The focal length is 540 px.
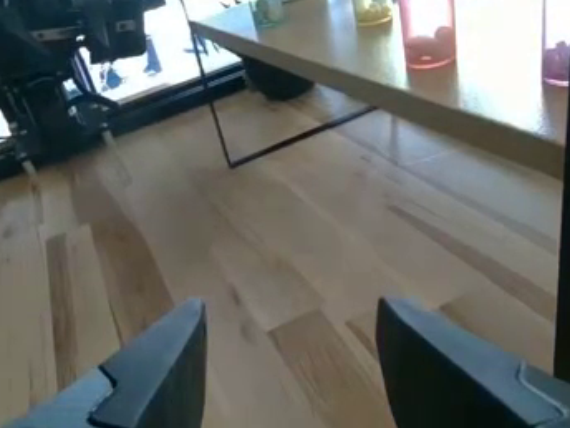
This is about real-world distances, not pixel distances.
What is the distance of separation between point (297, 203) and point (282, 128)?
169mm

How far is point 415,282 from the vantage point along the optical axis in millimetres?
349

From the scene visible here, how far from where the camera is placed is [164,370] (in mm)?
70

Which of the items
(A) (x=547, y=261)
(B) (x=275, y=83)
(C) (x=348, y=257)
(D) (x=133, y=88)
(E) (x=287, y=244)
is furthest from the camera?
(D) (x=133, y=88)

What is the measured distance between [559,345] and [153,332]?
158 mm

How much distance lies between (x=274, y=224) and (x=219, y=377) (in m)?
0.157

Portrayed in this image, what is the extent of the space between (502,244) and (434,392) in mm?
307

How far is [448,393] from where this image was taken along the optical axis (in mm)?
77

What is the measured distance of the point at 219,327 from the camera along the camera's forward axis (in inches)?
13.72

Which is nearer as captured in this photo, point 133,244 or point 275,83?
point 133,244

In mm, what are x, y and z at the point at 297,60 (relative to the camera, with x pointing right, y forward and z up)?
(6, 302, 85)

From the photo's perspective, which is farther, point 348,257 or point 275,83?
point 275,83

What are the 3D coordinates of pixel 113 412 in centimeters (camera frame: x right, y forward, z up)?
(-2.0, 6.0, -2.3)

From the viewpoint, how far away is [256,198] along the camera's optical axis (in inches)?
19.03

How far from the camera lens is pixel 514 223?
0.380 metres

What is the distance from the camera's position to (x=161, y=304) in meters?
0.381

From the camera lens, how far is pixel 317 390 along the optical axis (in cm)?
29.1

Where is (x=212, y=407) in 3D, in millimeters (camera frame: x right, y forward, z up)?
(-40, 294, -107)

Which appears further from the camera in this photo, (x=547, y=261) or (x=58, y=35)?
(x=58, y=35)

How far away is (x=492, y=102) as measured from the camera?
0.196 meters

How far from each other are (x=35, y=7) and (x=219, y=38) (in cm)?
22.1

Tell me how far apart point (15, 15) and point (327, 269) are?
14.95 inches

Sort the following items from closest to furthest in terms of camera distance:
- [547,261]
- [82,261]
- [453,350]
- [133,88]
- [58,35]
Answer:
[453,350], [547,261], [82,261], [58,35], [133,88]
